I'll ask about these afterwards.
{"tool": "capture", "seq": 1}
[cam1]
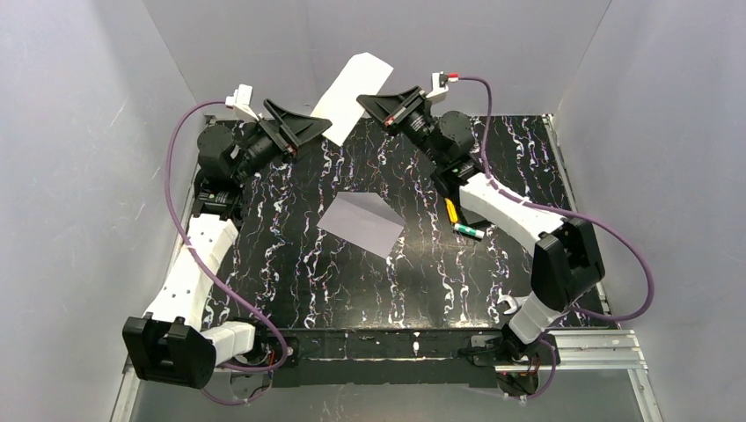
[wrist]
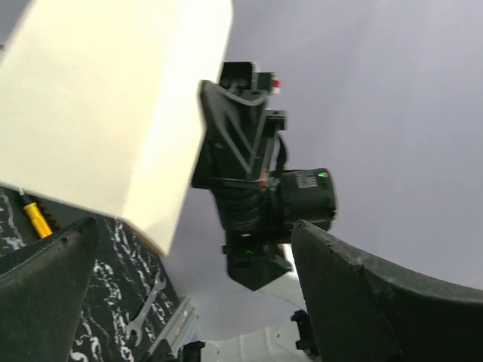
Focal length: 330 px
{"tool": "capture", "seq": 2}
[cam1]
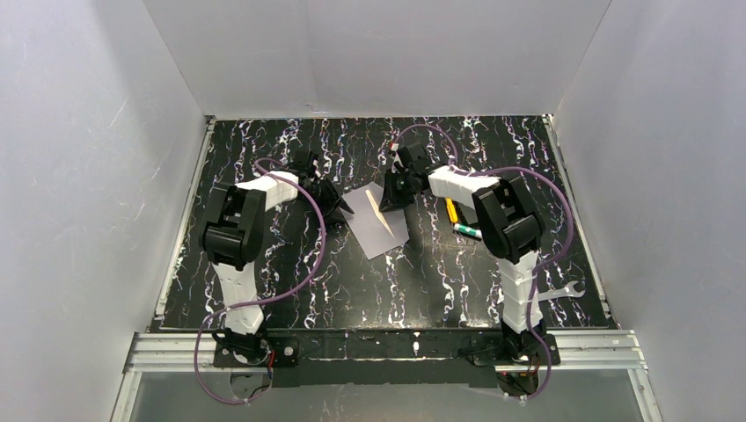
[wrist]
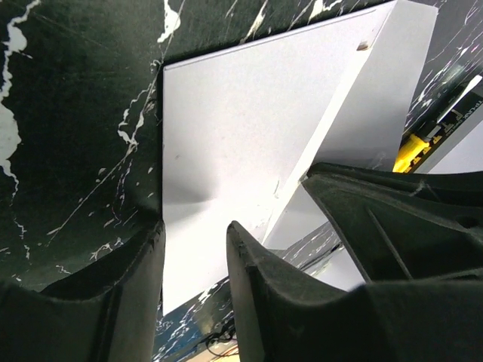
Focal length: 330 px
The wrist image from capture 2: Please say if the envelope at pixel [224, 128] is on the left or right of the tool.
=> right
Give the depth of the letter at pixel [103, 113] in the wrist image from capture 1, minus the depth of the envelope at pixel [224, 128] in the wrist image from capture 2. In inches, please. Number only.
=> 0.8
